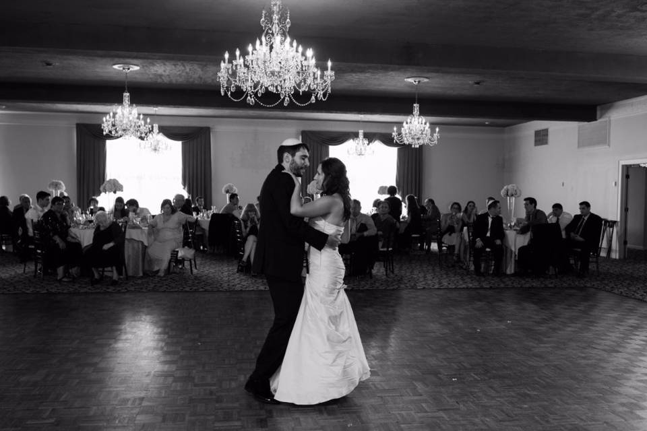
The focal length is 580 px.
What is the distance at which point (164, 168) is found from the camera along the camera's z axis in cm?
1577

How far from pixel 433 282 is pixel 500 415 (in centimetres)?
517

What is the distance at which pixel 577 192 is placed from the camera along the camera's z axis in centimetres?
1372

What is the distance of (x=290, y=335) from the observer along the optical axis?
361 centimetres

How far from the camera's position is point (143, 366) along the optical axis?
439 centimetres

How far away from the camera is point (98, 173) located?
50.0ft

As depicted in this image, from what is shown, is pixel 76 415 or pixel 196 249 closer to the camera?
pixel 76 415

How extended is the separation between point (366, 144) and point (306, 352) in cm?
1216

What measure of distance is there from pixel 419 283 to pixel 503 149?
10.3m

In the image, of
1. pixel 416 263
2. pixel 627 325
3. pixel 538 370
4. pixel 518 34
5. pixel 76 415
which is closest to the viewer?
pixel 76 415

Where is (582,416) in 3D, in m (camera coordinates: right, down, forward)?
(1.54, 1.20, 3.47)

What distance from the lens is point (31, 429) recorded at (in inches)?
125

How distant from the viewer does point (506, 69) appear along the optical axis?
26.5ft

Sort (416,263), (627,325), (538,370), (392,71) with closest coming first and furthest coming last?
1. (538,370)
2. (627,325)
3. (392,71)
4. (416,263)

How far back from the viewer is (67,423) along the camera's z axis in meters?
3.27

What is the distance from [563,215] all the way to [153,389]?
8.79 meters

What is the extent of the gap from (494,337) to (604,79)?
512 cm

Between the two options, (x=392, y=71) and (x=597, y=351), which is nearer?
(x=597, y=351)

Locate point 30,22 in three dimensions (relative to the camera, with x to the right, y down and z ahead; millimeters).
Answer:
(-3441, -2269, 6852)

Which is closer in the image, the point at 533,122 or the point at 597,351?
the point at 597,351

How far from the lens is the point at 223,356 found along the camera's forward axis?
15.3 feet

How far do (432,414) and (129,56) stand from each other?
19.3 feet

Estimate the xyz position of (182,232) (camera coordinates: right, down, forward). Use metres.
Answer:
(-2.21, 0.27, 9.12)
